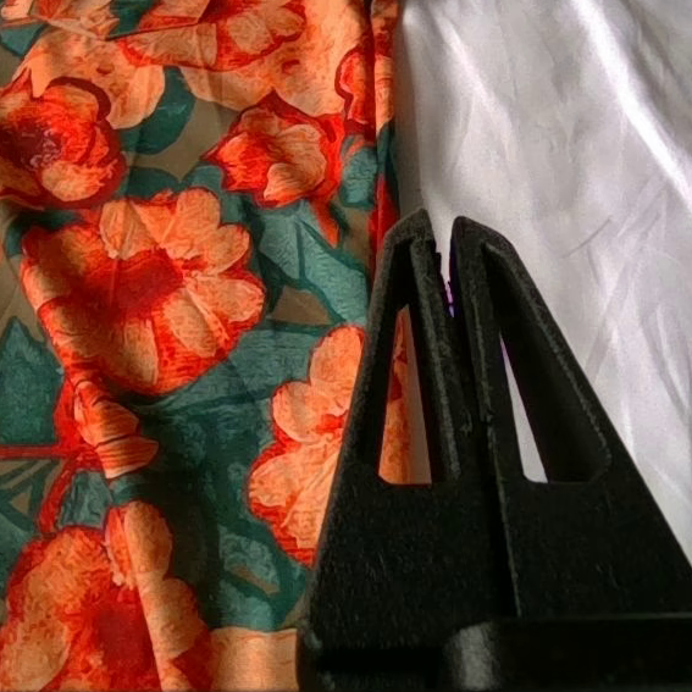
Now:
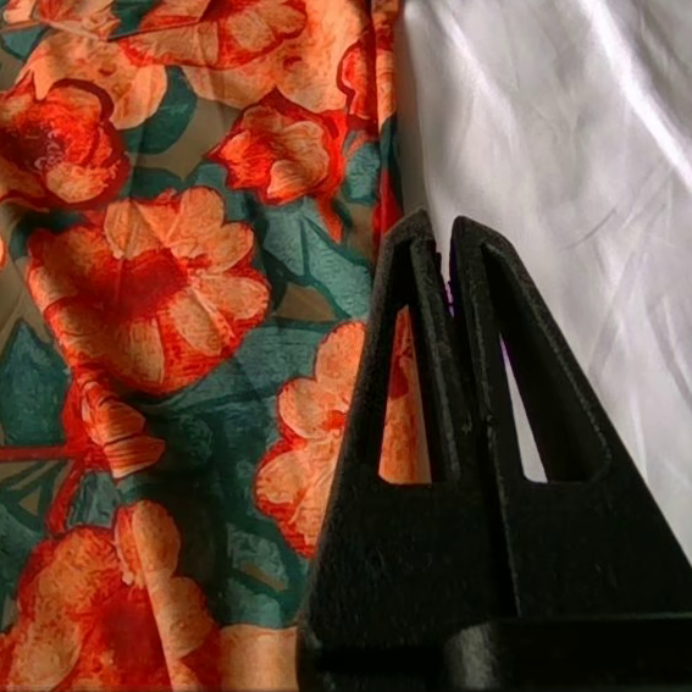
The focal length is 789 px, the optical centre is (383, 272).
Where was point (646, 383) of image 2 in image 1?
[638, 392]
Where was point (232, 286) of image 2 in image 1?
[227, 288]
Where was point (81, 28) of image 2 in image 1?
[79, 26]
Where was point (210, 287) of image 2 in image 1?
[205, 288]
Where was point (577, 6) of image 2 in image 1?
[575, 16]
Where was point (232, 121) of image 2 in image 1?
[230, 123]
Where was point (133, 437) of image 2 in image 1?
[126, 437]
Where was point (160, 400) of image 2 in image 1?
[153, 401]
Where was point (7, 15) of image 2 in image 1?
[5, 11]
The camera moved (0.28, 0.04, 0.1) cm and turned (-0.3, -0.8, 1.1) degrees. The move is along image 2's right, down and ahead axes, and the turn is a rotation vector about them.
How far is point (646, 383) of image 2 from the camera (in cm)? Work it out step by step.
Match in image 1: (638, 392)
Lens distortion: small
Without the rotation = (638, 392) rotated by (0.3, 0.8, -1.1) degrees = (652, 383)
Shift in x = 652 - 646 = 6 px, too small to triangulate
Depth by eye: about 29.2 cm
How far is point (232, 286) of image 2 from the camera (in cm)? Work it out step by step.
Match in image 1: (227, 288)
Lens distortion: small
Without the rotation = (227, 288) rotated by (0.3, 0.8, -1.1) degrees = (239, 287)
Shift in x = 239 - 232 = 7 px, too small to triangulate
Depth by eye: about 32.8 cm
